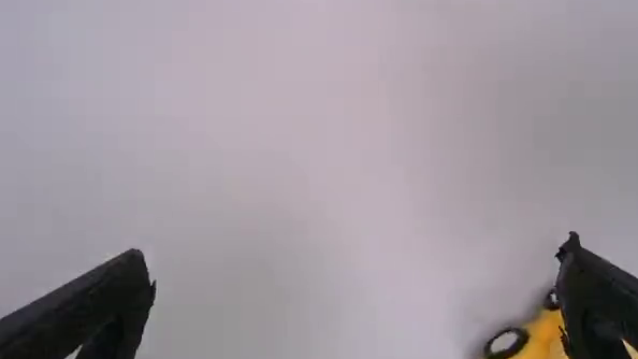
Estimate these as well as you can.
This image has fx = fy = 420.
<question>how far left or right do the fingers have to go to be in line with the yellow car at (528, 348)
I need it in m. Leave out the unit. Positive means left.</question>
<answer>-0.094</answer>
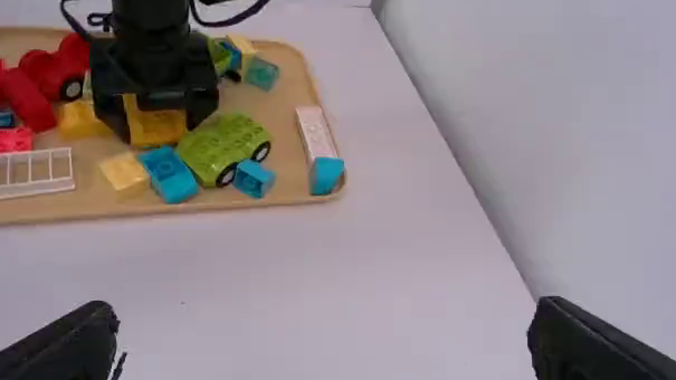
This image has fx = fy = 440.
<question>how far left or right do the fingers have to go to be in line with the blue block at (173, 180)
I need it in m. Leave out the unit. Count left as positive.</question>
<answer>0.141</answer>
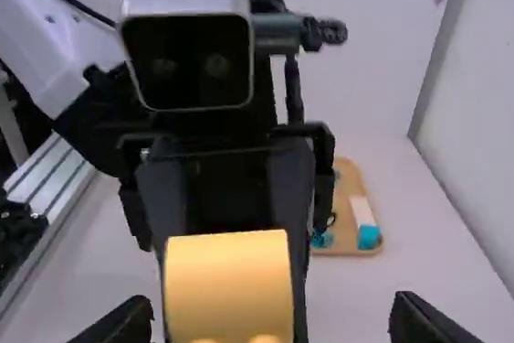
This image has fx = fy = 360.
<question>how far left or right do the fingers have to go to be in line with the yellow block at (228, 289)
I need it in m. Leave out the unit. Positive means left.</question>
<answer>0.011</answer>
